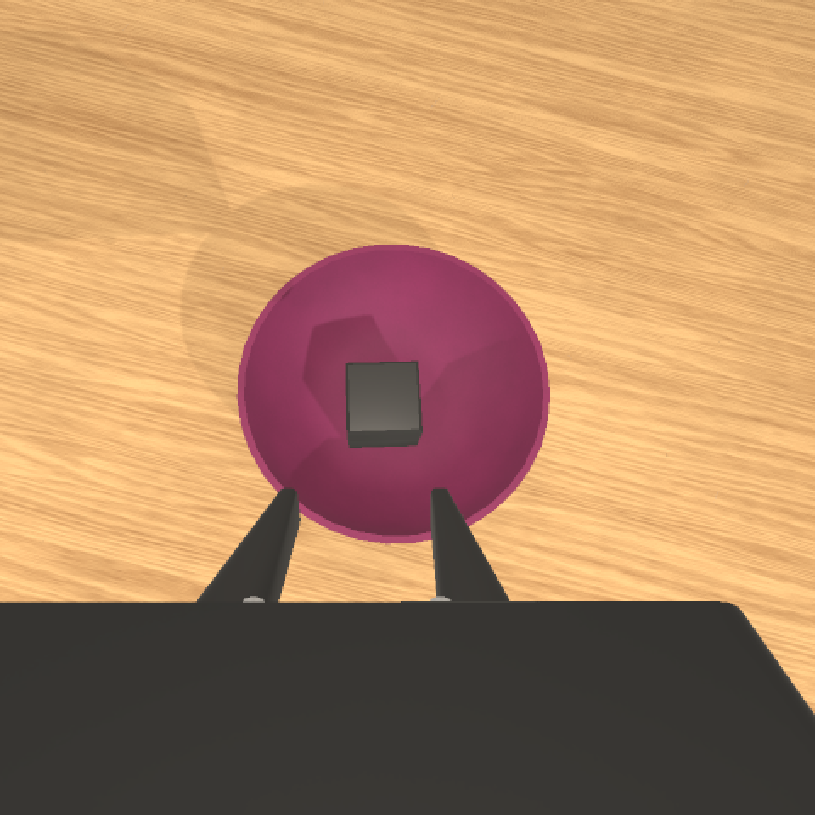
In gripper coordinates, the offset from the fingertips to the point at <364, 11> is 1.2 centimeters left, 15.4 centimeters up and 28.4 centimeters forward.
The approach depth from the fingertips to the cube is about 8.8 centimeters.
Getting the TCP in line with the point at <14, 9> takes 21.3 centimeters left and 15.3 centimeters up.
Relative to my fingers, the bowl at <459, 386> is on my right.
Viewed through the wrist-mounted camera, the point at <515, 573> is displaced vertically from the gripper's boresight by 9.1 centimeters down.
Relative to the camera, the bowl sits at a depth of 27.7 centimeters.
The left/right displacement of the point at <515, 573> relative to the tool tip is 6.3 centimeters right.
